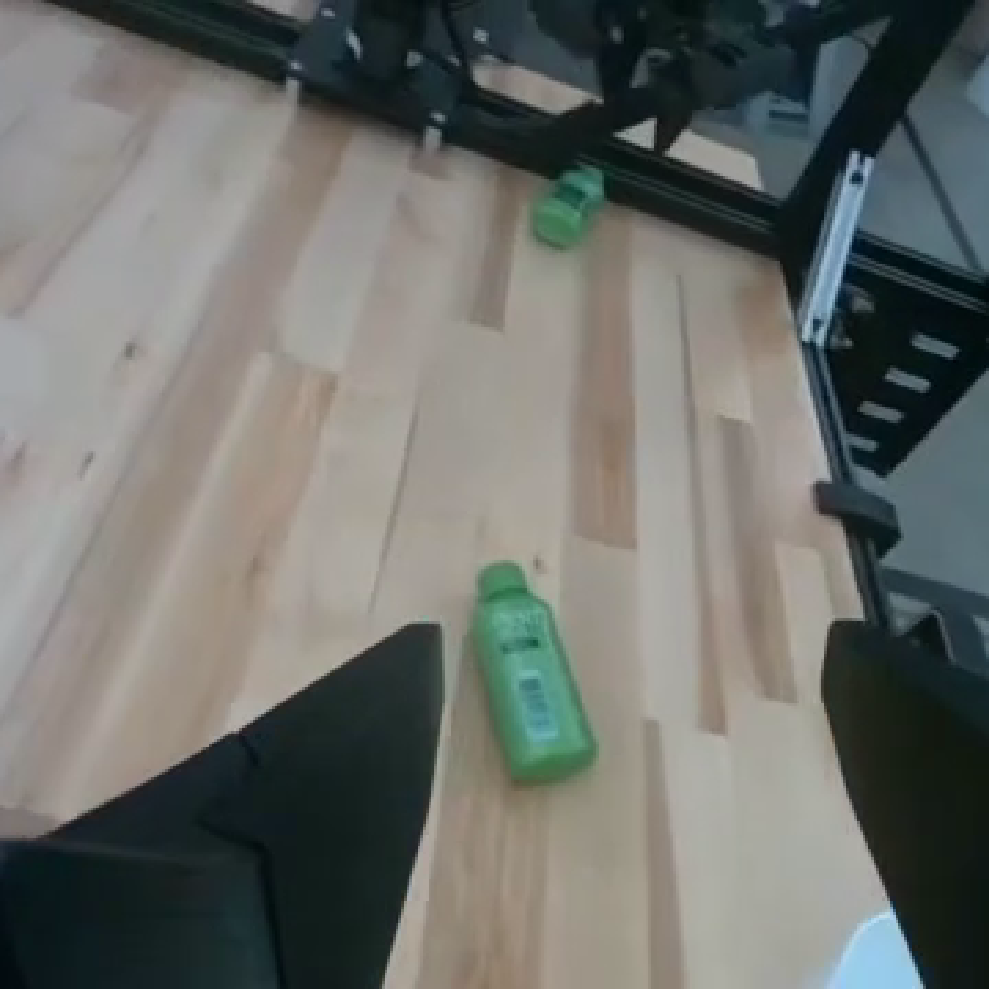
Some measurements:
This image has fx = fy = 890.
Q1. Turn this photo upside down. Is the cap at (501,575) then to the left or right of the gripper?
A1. right

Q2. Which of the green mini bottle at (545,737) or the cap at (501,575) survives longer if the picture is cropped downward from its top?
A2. the green mini bottle

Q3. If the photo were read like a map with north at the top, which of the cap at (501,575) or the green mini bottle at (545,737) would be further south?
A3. the green mini bottle

